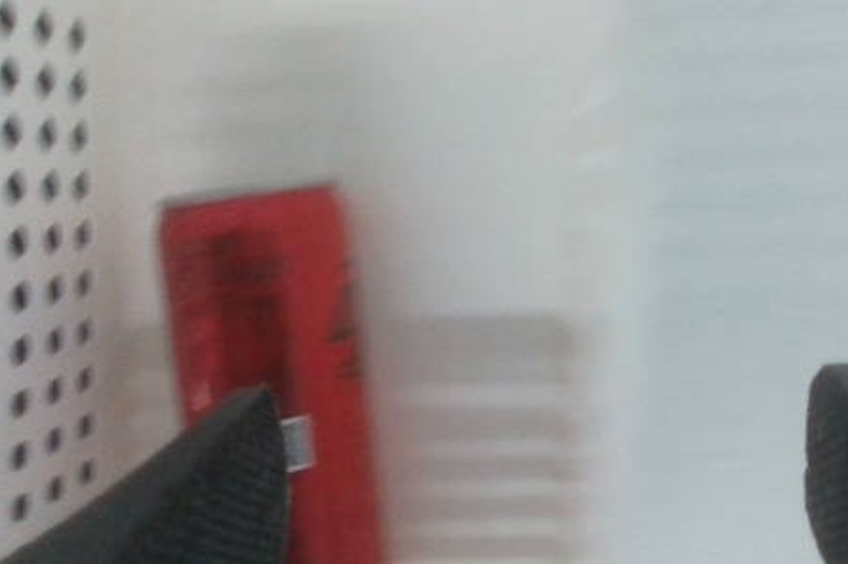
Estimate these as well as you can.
Q: how far sideways is the slim red can located at <279, 355> from the tool tip
[inches]
A: 2.7 inches left
Q: how much further does the gripper need to advance to be level with the slim red can located at <279, 355>
[inches]
A: 3.9 inches
